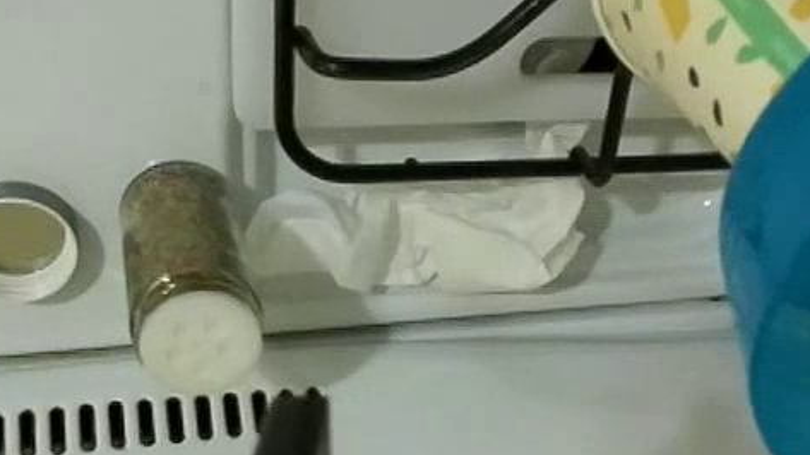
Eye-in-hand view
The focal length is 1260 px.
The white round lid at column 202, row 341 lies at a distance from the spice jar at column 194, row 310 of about 0.011 m.
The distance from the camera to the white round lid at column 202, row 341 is 0.400 m.
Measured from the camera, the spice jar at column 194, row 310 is 0.395 m away.
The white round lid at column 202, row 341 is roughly 0.039 m across.
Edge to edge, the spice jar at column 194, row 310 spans 0.038 m.
